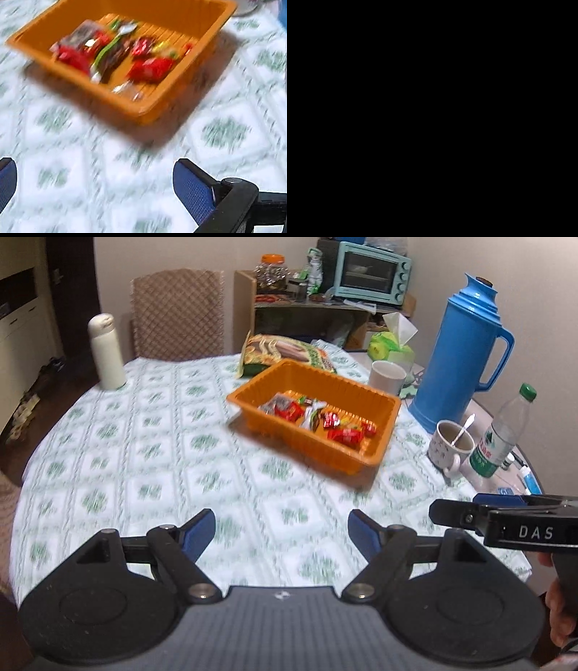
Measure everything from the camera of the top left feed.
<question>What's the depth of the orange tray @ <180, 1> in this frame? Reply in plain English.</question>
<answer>The camera is 450 mm from the orange tray @ <180, 1>.</answer>
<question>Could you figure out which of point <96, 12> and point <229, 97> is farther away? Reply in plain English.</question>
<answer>Point <96, 12>, by depth.</answer>
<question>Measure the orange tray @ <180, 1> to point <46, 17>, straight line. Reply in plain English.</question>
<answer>Looks like 207 mm.</answer>
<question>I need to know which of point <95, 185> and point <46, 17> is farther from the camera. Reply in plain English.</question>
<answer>Probably point <46, 17>.</answer>
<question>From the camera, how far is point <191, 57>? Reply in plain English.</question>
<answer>Its depth is about 353 mm.</answer>
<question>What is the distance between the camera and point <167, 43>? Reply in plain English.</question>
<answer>Close to 460 mm.</answer>
